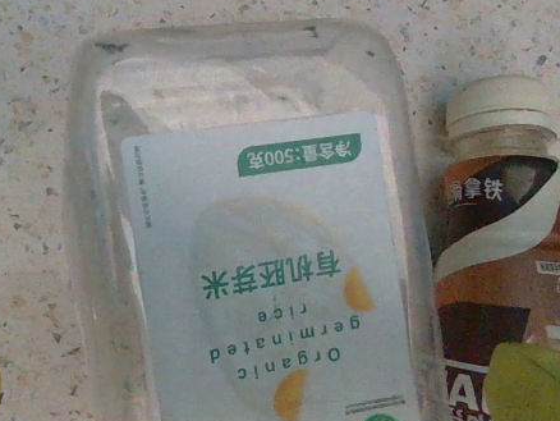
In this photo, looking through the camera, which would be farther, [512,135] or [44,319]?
[512,135]

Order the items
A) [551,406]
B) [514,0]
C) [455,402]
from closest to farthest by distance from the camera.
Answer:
[551,406], [455,402], [514,0]

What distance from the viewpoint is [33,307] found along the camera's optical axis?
0.145m

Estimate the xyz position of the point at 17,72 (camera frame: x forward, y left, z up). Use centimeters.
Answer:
(14.4, 8.1, 4.2)

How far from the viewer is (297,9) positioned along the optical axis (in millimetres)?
172

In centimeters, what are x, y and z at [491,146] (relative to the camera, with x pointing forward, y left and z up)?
(17.1, -7.0, 2.1)

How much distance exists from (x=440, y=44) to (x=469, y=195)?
0.065 metres

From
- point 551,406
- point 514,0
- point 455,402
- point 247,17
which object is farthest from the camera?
point 514,0

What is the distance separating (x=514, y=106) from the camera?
0.169m

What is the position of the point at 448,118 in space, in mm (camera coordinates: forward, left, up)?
(184, -60, 33)

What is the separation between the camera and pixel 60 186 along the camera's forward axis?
0.148 m

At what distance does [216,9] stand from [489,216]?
109 mm

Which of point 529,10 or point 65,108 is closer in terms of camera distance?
point 65,108

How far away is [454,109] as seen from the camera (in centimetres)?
18.0

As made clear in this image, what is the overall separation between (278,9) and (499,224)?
0.328 feet

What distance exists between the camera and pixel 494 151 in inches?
6.51

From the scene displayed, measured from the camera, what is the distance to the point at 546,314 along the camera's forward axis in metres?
0.143

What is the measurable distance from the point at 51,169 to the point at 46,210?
1.3 cm

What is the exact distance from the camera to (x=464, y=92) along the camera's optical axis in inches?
6.98

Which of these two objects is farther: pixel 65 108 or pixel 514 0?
pixel 514 0

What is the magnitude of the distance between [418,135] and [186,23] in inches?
3.63

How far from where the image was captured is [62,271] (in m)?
0.148
